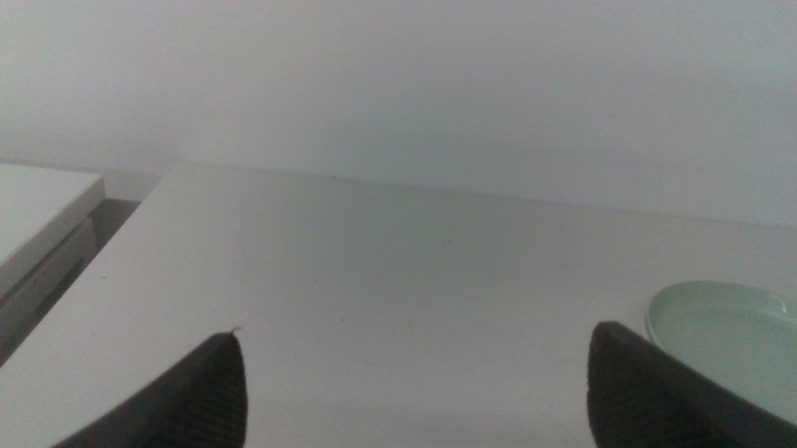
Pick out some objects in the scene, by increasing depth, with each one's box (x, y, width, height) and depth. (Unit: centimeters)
light green plate: [646, 281, 151, 142], 44.6 cm
white drawer cabinet: [0, 164, 105, 201], 49.9 cm

